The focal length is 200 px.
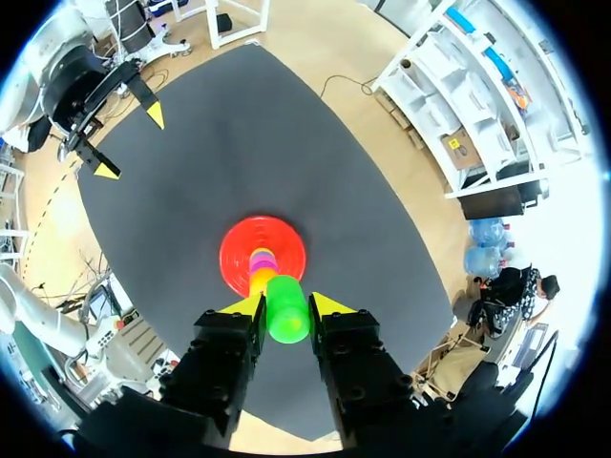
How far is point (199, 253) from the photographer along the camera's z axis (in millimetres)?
377

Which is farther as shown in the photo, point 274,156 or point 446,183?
point 446,183

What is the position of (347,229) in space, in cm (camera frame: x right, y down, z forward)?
(11.5, 1.4, 43.1)

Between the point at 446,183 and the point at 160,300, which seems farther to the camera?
the point at 446,183

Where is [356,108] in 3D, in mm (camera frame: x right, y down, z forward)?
(460, -850, 1269)

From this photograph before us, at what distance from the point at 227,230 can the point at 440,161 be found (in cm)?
154.5

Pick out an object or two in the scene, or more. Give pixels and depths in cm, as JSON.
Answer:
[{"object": "green cylinder", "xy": [287, 320], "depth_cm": 9.8}]

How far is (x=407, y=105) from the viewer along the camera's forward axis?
3.750ft

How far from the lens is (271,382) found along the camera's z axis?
15.01 inches

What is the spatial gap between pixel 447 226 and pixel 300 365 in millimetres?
1606

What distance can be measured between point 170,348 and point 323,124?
655 millimetres

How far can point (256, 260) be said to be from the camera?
30.1 centimetres

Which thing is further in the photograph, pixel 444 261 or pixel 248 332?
pixel 444 261

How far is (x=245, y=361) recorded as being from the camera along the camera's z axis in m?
0.065

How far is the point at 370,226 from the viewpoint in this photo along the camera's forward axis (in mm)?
441

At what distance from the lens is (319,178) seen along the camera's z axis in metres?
0.427

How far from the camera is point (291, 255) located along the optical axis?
387mm

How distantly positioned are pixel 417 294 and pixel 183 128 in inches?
28.83
